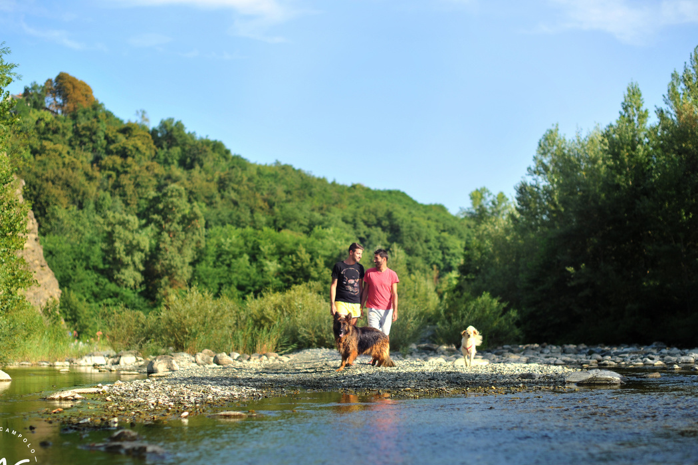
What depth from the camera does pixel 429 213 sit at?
69.4 m

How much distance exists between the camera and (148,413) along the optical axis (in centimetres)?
574

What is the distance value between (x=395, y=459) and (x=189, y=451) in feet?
4.89

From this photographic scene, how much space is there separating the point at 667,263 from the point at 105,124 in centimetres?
5001

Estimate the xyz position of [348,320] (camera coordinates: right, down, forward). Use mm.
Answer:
(-17, 1512, 9508)

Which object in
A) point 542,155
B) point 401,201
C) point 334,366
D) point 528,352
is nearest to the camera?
point 334,366

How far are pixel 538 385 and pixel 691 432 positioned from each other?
11.9ft

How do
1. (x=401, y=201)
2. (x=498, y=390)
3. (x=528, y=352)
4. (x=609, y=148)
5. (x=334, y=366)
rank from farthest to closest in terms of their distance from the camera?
(x=401, y=201) → (x=609, y=148) → (x=528, y=352) → (x=334, y=366) → (x=498, y=390)

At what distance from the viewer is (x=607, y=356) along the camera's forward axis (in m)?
15.0

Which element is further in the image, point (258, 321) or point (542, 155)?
point (542, 155)

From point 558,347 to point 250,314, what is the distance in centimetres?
1056

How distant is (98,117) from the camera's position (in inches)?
2163

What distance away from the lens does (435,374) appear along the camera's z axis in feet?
29.5

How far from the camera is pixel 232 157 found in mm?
62513

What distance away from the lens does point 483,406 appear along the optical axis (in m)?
5.95

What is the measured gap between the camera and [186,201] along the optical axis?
43299mm

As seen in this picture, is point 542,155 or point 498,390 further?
point 542,155

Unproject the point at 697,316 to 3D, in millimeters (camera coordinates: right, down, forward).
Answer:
(10867, 2644, 17330)

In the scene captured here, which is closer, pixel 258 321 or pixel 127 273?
pixel 258 321

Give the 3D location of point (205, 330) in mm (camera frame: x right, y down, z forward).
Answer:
(-3973, 2734, 15318)

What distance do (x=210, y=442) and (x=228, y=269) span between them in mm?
38371

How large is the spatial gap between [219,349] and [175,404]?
29.2 feet

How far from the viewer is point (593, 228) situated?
22.0m
